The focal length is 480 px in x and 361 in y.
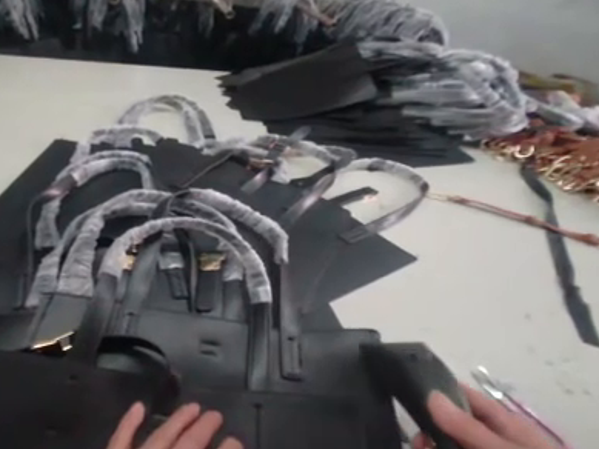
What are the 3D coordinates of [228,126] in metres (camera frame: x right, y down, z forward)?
(-0.142, -0.260, 0.937)

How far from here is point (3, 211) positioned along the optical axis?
555 millimetres

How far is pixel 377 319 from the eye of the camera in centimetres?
58.2

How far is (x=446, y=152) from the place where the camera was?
106.8 centimetres

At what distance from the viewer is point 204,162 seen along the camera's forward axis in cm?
71.6

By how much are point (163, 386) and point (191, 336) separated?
0.235 feet

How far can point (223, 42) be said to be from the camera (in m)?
1.70

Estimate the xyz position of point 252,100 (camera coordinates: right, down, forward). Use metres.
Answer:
(-0.107, -0.369, 1.055)

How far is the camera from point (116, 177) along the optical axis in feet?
2.08

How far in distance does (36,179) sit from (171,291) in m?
0.32

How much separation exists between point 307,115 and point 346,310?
1.911ft

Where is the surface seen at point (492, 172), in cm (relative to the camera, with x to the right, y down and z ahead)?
(36.2, -14.2, 104.8)

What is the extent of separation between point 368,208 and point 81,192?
437mm

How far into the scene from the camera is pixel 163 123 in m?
0.87

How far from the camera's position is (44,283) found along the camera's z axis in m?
0.44

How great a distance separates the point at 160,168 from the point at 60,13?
1.19 meters

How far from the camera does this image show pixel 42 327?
40.7 cm
